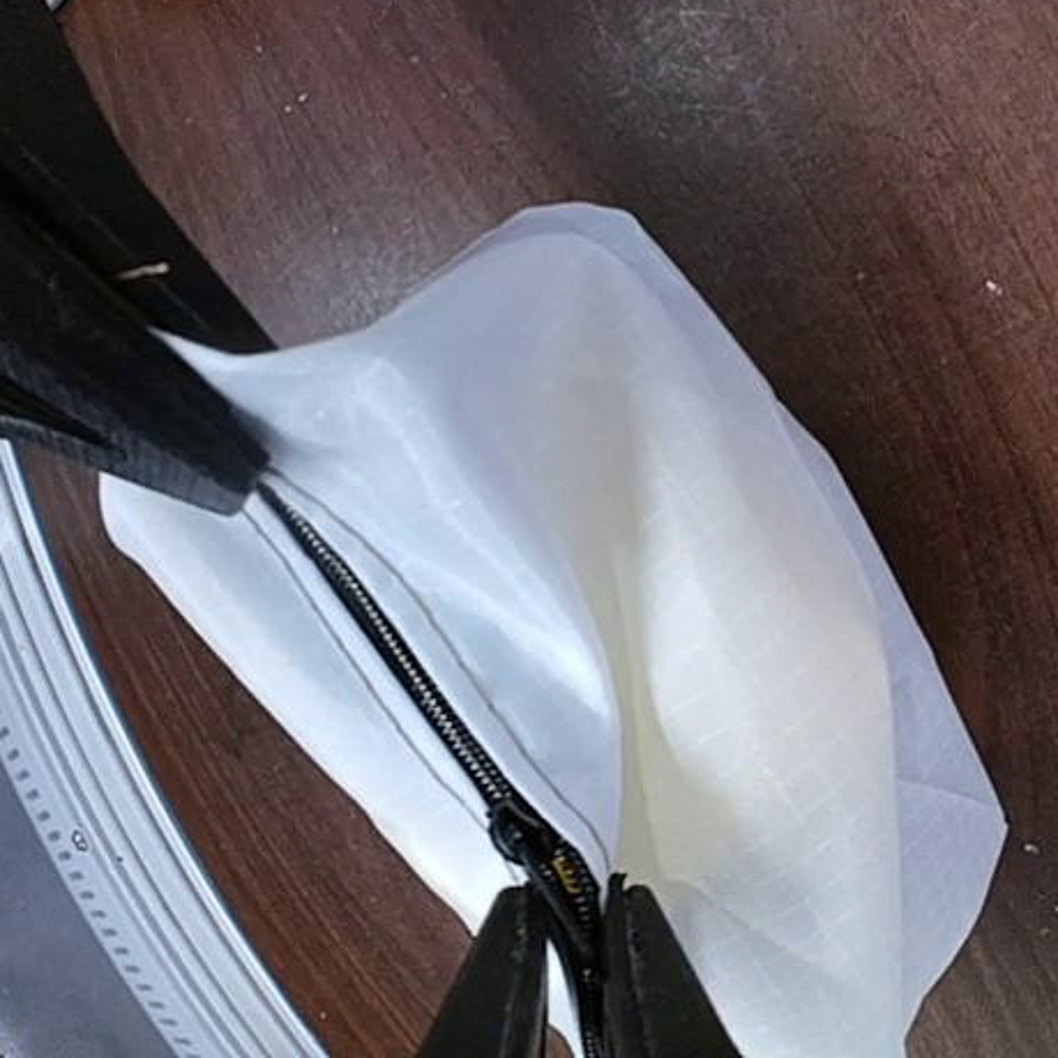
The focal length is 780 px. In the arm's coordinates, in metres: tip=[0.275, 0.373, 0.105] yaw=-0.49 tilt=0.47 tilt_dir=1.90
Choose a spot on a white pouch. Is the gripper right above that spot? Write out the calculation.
White pouch: at (625, 563)
Spot straight below the gripper: (574, 917)
Error right in the picture ≈ 0.005 m
Error up in the picture ≈ 0.047 m
Picture right, in the arm's axes = (cos(yaw), sin(yaw)) = (cos(-0.49), sin(-0.49)) = (0.882, -0.471)
Picture up, in the arm's axes = (-sin(yaw), cos(yaw)) = (0.471, 0.882)
Move = error right · picture right + error up · picture up = 0.005 · (0.882, -0.471) + 0.047 · (0.471, 0.882) = (0.027, 0.039) m
Goal = tip + move = (0.275, 0.373) + (0.027, 0.039) = (0.302, 0.412) m
Distance to move = √(0.027² + 0.039²) = 0.047 m
Lined up (within 0.02 m)? 0.047 ≥ 0.02, so no
